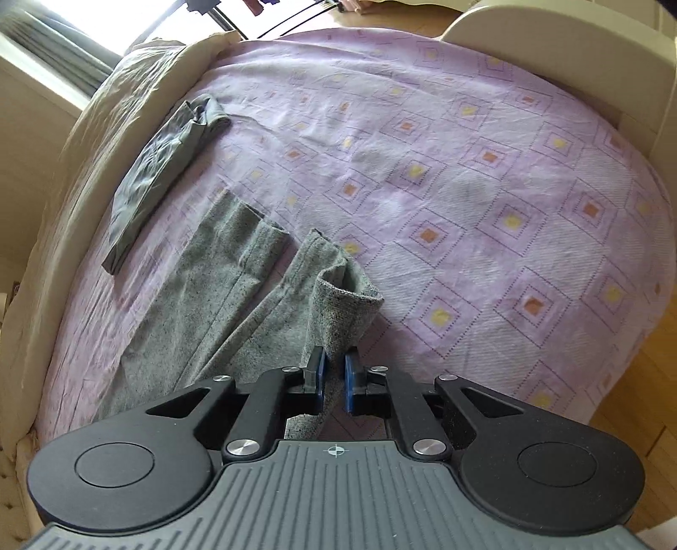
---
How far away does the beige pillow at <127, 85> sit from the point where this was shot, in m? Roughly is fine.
0.78 metres.
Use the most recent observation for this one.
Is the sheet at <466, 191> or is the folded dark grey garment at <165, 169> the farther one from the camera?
The folded dark grey garment.
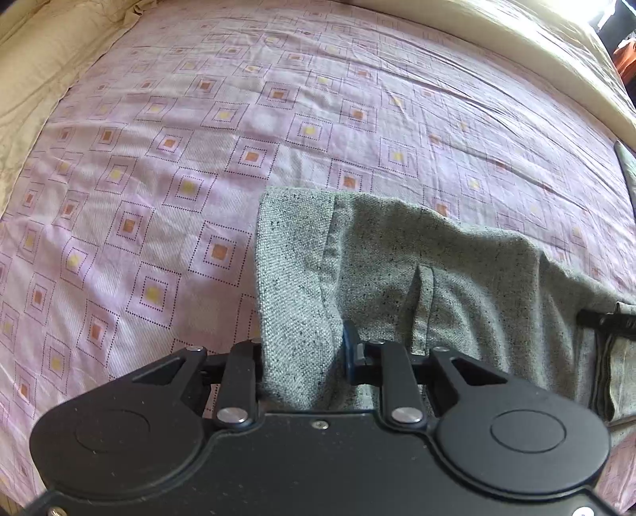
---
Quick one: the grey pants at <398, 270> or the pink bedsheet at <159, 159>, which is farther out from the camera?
The pink bedsheet.
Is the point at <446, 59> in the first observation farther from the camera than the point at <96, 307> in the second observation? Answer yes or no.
Yes.
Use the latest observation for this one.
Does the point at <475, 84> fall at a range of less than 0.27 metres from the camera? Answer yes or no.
No.
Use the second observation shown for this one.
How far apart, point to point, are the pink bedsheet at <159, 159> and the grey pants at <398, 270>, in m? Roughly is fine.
0.21 metres.
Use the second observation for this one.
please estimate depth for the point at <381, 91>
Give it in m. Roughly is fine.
0.29 metres.
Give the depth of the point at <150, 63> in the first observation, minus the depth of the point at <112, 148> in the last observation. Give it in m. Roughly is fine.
0.55 metres.
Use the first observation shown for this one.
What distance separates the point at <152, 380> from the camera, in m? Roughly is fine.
0.32 metres.
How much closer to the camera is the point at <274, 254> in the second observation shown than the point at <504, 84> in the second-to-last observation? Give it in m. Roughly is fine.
0.08 metres.
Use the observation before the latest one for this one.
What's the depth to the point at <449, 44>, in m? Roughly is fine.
0.25 metres.
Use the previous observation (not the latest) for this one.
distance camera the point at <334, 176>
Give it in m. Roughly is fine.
0.28 metres.
